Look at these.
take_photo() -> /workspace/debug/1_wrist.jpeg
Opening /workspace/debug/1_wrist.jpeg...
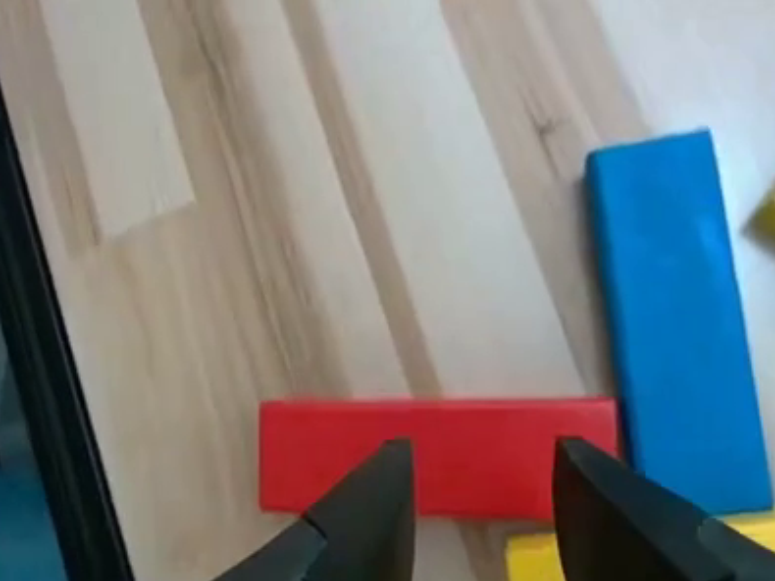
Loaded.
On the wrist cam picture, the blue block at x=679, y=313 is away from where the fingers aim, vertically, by 14 mm up.
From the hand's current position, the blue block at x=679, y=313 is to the right.
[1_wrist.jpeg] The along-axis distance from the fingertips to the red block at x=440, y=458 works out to 41 mm.
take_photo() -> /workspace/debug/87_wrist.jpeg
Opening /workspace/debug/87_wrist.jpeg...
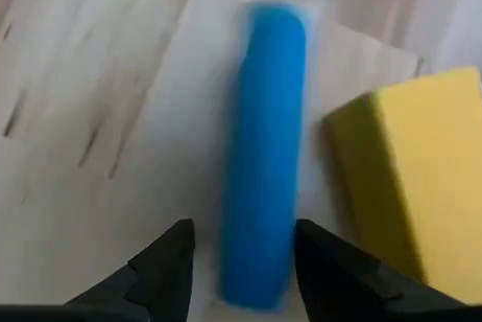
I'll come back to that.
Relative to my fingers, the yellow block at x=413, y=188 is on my right.
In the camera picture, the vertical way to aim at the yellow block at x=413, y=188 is up.
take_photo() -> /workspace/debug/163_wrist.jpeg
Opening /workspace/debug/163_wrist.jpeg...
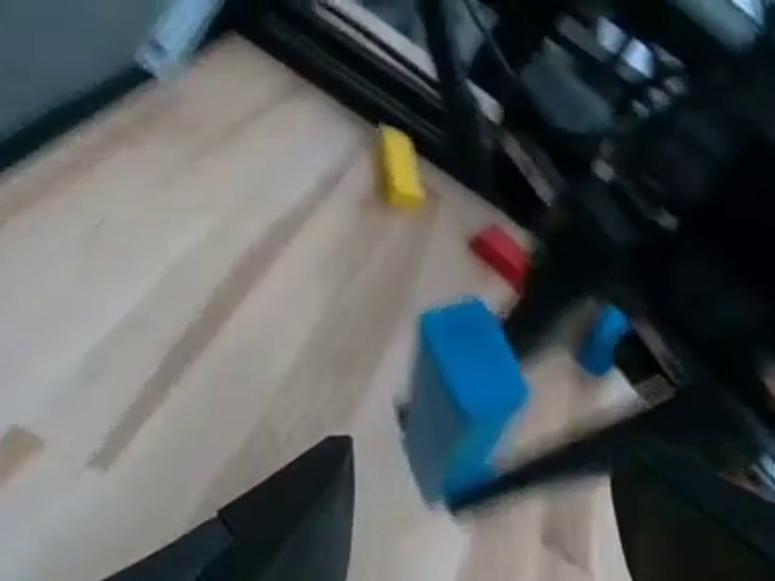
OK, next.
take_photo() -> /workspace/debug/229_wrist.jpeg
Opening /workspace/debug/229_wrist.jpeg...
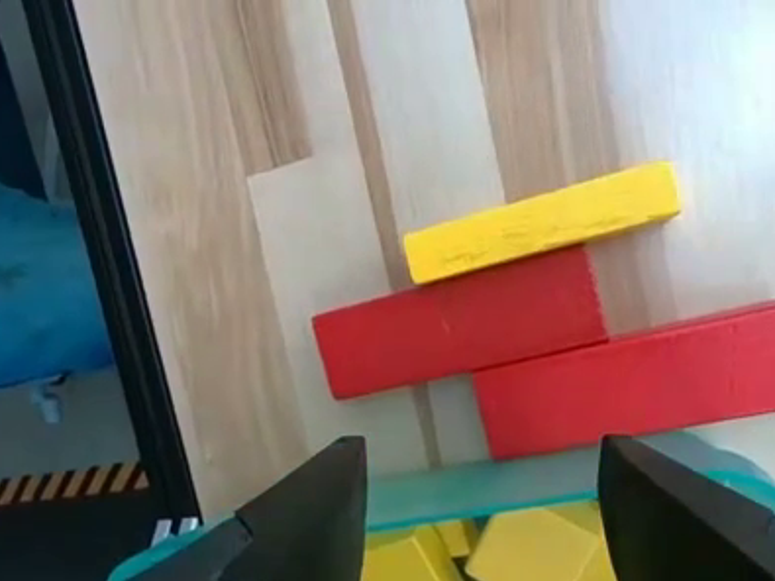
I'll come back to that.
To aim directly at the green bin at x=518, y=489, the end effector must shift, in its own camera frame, down.
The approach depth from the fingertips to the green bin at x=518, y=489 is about 41 mm.
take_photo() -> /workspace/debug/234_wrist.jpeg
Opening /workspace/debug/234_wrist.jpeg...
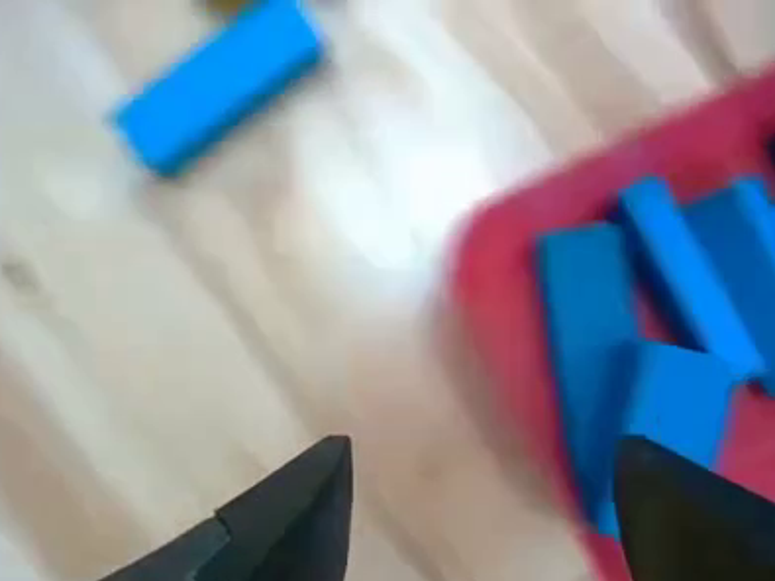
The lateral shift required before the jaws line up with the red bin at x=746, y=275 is 100 mm right.
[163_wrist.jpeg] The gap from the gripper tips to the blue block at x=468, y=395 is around 43 mm.
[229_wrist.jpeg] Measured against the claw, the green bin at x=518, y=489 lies right.
